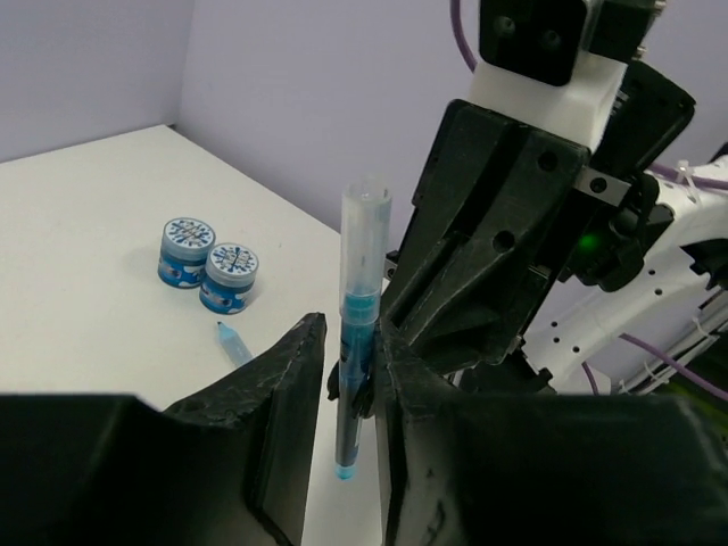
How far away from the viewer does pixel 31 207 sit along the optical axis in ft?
1.923

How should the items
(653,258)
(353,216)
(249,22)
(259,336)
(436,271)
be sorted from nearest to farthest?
(353,216)
(436,271)
(653,258)
(259,336)
(249,22)

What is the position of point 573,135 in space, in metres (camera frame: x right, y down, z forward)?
(0.082, -0.055, 0.173)

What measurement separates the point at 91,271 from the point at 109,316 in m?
0.079

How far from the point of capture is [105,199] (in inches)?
25.71

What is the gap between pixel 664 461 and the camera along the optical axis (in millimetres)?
31

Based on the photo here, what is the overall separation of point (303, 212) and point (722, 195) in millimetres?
631

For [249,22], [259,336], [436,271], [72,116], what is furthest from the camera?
[249,22]

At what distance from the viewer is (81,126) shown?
71.5 cm

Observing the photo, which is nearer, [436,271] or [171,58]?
[436,271]

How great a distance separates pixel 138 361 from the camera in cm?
48.4

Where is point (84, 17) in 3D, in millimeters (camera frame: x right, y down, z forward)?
(-390, -362, 617)

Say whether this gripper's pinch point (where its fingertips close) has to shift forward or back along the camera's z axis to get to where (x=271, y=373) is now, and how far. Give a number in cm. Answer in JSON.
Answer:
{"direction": "back", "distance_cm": 5.6}

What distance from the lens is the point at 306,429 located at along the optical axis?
11.7 cm

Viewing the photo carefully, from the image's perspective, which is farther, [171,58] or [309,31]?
[171,58]

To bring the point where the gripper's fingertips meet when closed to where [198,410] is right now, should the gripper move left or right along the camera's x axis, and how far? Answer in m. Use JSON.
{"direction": "left", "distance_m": 0.021}

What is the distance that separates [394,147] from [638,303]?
1.495 ft

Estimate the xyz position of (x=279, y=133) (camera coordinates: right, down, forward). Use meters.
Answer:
(-0.158, -0.267, 0.832)

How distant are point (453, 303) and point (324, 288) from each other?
543 millimetres

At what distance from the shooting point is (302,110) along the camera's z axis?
31.27 inches

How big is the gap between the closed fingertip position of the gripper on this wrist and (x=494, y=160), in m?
0.088

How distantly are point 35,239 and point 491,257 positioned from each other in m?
0.599

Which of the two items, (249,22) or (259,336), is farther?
(249,22)

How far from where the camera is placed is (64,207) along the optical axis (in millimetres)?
610

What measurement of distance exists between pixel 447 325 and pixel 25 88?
709 mm

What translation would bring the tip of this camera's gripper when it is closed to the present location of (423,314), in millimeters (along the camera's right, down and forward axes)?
(27, -3, 10)

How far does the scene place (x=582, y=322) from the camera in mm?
480
